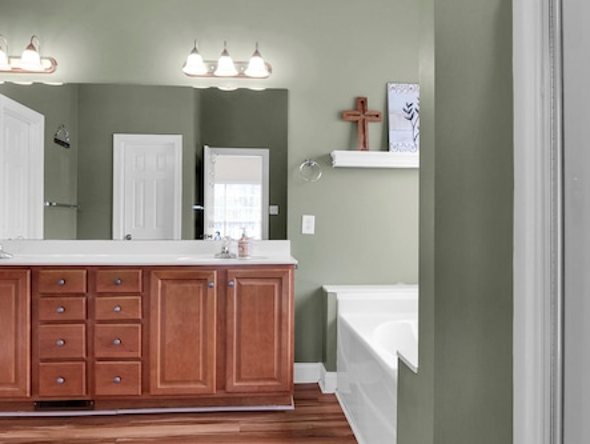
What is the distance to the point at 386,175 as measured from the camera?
3.58 meters

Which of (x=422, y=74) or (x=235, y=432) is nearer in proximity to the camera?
(x=422, y=74)

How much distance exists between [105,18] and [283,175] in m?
1.51

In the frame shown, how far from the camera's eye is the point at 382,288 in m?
3.46

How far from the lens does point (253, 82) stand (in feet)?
11.5

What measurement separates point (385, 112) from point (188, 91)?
50.7 inches

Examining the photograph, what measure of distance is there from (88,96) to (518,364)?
2.99 metres

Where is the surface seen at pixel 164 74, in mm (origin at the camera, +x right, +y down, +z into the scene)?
(-838, -951, 3498)

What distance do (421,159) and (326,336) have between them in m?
2.05

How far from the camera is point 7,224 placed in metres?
3.43

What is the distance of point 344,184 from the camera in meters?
3.57

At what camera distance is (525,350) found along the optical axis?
4.59 feet

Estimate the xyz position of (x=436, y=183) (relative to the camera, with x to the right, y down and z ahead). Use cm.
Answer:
(38, -10, 144)

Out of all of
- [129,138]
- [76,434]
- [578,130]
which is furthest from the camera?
[129,138]

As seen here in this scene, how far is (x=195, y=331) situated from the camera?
3.01 m

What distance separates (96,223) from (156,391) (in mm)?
1111

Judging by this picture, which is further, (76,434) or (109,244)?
(109,244)

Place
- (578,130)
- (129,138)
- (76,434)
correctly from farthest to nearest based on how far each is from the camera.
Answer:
(129,138), (76,434), (578,130)

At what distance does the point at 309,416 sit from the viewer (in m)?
2.99

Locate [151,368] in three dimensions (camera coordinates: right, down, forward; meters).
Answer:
(-0.78, 0.79, 3.01)

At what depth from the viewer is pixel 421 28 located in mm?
1556

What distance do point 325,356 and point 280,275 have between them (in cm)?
74

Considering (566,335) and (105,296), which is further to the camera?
(105,296)
